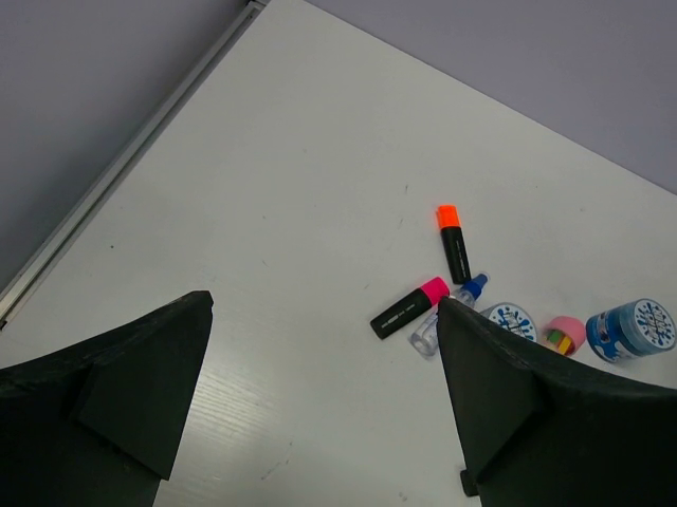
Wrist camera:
Q: depth from camera for the spot at pixel column 470, row 151
A: 61.2 cm.
Q: depth from camera for the spot at pixel column 141, row 279
A: 40.3 cm.
Q: depth from camera for the spot at pixel column 364, row 458
A: 39.3 cm.
